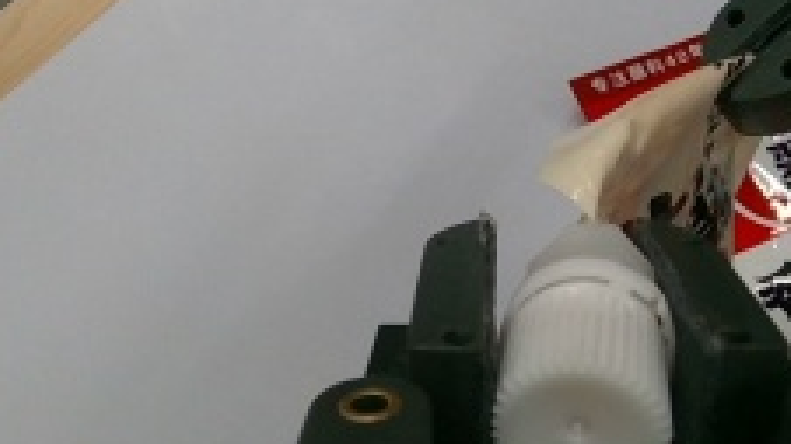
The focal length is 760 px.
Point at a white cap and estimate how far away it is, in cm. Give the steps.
Pixel: (582, 424)
Edges: (505, 365), (666, 365)
Apparent size = 666 - 505 = 161 px
Physical size: about 1.8 cm
Distance from the camera = focal length * physical size / apparent size = 760 * 1.8 / 161 = 8.5 cm
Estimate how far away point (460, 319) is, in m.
0.084
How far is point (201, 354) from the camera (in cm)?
29.2
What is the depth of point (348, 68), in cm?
36.8
